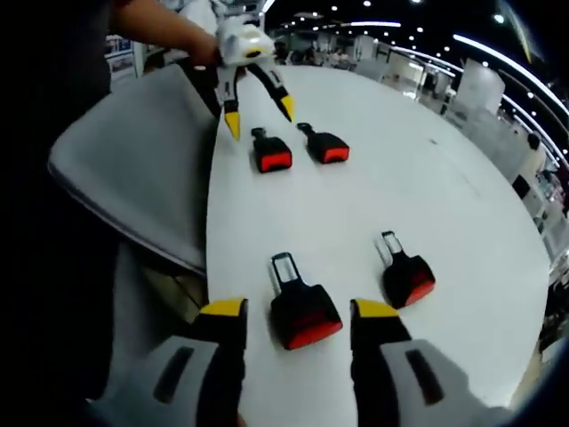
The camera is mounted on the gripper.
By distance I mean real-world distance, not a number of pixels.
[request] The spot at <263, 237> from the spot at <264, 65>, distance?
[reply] 0.267 m
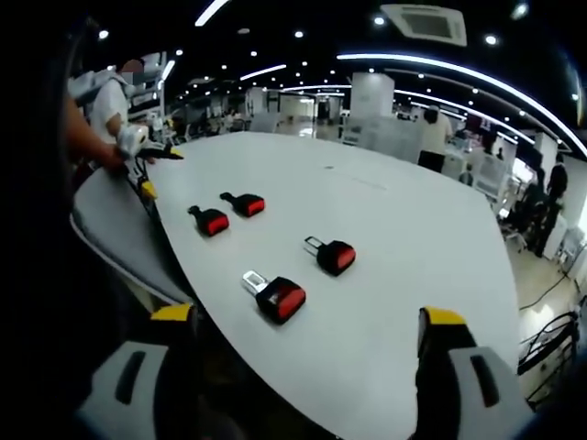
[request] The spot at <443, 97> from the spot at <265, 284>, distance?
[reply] 6.556 m
